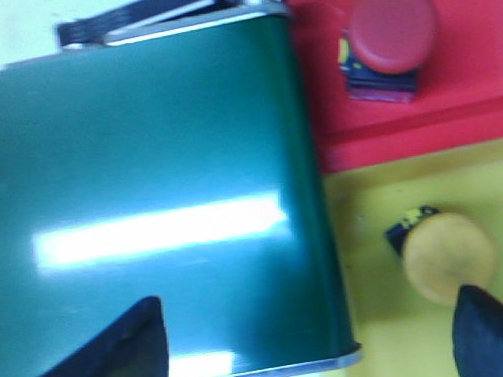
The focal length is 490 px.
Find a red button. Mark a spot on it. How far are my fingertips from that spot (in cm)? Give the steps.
Where the fingertips would meet: at (314, 329), depth ≈ 11.7 cm
Red button: at (394, 19), depth ≈ 20.7 cm
Forward = object depth - fingertip depth = 20.7 - 11.7 = 9.0 cm
Right of the fingertips ≈ 3.4 cm
Down from the fingertips ≈ -10.6 cm
Total distance = √(forward² + right² + down²) = √(9.0² + 3.4² + (-10.6)²) = 14.3 cm
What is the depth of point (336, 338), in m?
0.213
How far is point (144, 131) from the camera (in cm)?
22.2
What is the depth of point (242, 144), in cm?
22.0
